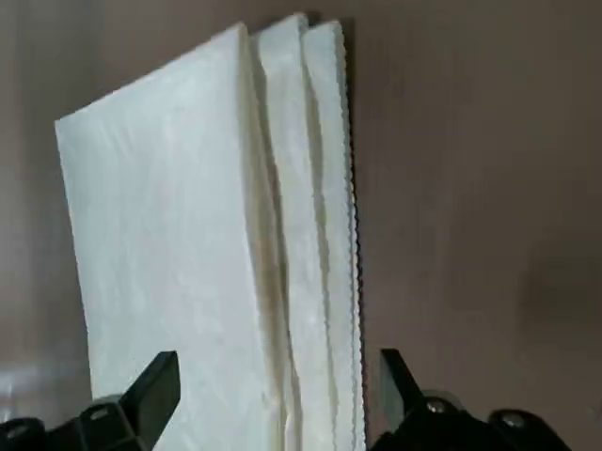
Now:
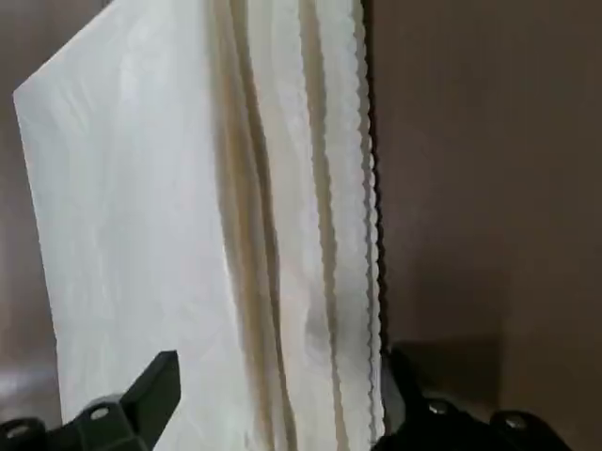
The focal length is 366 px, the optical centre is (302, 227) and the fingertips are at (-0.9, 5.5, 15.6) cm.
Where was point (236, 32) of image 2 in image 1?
[259, 106]
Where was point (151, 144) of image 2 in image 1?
[189, 176]
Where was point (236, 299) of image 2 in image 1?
[256, 290]
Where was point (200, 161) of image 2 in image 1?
[231, 192]
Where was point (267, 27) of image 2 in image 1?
[283, 106]
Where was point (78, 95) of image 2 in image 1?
[121, 132]
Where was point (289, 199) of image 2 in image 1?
[298, 224]
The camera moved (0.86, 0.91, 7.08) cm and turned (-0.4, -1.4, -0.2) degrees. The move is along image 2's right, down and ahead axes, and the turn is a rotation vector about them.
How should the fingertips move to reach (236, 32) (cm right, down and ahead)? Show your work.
Same point in image 1: (259, 106)
Lens distortion: small
With the camera's turn undone = (259, 106) rotated by (0.4, 1.4, 0.2) degrees = (268, 103)
Shift in y = 103 - 32 = 71 px
Pixels from centre = 103 - 227 = -124 px
Depth = (focal length × move down - pixels from centre × move ahead) / shift = (366 × 0.91 - (-124) × 7.08) / 71 = (333.06 - (-877.92)) / 71 = 1210.98 / 71 = 17.1 cm
Right of the camera = (x - centre x) × depth / focal length = (236 - 302) × 17.1 / 366 = -3.1 cm
Down from the camera = (y - centre y) × depth / focal length = (32 - 227) × 17.1 / 366 = -9.1 cm
Offset = (right, down, depth) - fingertips = (-3.1, -9.1, 17.1) - (-0.9, 5.5, 15.6) = (-2.2, -14.6, 1.5) cm
Between the fingers? no
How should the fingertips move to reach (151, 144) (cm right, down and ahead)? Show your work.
Same point in image 1: (189, 176)
Lens distortion: small
With the camera's turn undone = (189, 176) rotated by (0.4, 1.4, 0.2) degrees = (199, 173)
Shift in x = 199 - 151 = 48 px
Pixels from centre = 199 - 302 = -103 px
Depth = (focal length × move right - pixels from centre × move ahead) / shift = (366 × 0.86 - (-103) × 7.08) / 48 = (314.76 - (-729.24)) / 48 = 1044 / 48 = 21.8 cm
Right of the camera = (x - centre x) × depth / focal length = (151 - 302) × 21.8 / 366 = -9.0 cm
Down from the camera = (y - centre y) × depth / focal length = (144 - 227) × 21.8 / 366 = -4.9 cm
Offset = (right, down, depth) - fingertips = (-9.0, -4.9, 21.8) - (-0.9, 5.5, 15.6) = (-8.1, -10.4, 6.2) cm
Between the fingers? no
